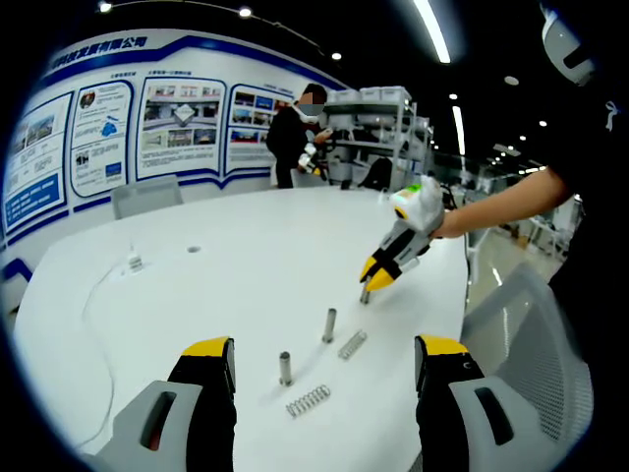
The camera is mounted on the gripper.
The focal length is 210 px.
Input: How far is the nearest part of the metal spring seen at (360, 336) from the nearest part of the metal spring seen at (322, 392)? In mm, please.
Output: 55
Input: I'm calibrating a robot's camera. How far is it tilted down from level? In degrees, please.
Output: 22
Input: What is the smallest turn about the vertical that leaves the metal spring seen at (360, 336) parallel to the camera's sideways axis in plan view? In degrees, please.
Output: 49
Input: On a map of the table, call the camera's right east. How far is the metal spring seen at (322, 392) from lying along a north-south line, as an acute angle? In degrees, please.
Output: 49
